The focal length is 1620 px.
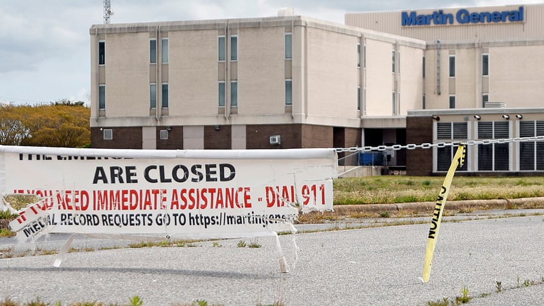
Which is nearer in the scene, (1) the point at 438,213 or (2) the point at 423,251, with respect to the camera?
(1) the point at 438,213

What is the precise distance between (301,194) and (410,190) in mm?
36385

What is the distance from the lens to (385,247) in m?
22.5

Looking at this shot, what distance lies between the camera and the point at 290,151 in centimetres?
1682

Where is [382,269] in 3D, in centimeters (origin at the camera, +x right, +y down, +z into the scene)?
(122, 130, 1801)

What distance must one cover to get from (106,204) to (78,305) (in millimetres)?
4209

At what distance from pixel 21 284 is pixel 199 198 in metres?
2.39

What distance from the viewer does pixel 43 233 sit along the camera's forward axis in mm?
17811

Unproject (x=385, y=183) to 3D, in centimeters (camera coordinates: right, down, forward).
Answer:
(464, 126, 6640)

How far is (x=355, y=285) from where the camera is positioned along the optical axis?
16019mm

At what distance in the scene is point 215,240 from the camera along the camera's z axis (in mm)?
25621

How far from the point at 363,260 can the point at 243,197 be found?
2741 millimetres

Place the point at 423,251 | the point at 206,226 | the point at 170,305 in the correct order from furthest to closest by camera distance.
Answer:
the point at 423,251 > the point at 206,226 > the point at 170,305

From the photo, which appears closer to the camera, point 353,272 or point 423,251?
point 353,272

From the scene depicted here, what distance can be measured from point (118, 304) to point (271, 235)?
10.7ft

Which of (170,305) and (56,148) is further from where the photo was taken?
(56,148)

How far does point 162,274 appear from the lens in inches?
678

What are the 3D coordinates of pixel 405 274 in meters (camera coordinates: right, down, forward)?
(1.42, 1.30, 17.27)

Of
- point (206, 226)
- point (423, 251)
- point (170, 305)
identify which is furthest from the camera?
point (423, 251)

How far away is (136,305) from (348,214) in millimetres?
25232

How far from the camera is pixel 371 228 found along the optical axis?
2914 centimetres

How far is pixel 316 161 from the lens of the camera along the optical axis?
16.8 meters

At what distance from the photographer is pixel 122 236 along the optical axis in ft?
58.2
